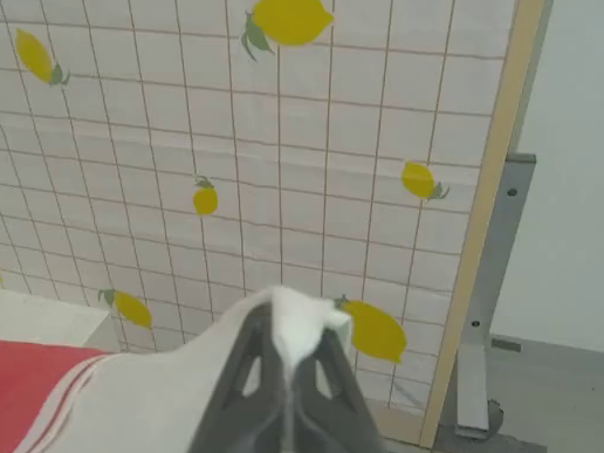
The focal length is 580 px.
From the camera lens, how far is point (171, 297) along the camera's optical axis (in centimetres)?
76.1

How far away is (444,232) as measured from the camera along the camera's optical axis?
606mm

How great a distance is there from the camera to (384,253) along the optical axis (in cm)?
63.7

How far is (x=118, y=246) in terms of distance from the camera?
0.735 m

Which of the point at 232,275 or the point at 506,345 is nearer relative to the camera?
the point at 232,275

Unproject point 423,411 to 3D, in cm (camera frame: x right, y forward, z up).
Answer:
(16.1, 75.4, -24.4)

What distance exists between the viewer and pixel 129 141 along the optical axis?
643 millimetres

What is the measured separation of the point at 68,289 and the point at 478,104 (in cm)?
59.9

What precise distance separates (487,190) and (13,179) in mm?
566

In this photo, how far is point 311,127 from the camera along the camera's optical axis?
0.581 meters

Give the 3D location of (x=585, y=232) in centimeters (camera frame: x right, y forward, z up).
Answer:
(36.9, 77.0, -0.9)

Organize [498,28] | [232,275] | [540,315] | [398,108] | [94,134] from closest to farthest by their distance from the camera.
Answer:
[498,28]
[398,108]
[94,134]
[232,275]
[540,315]

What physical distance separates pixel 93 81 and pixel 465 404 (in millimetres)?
607

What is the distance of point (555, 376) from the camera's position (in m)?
0.909

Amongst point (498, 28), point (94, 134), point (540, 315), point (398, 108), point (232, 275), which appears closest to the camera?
point (498, 28)

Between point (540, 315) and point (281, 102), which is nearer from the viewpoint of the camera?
point (281, 102)

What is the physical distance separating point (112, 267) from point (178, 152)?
0.715 ft

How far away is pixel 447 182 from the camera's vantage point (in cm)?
57.5

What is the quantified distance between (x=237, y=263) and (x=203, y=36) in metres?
0.268

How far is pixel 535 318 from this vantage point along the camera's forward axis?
2.824ft

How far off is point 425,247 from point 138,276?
1.236ft

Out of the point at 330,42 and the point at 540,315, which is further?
the point at 540,315

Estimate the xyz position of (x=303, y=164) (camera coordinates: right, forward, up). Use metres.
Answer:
(0.003, 0.605, 0.064)
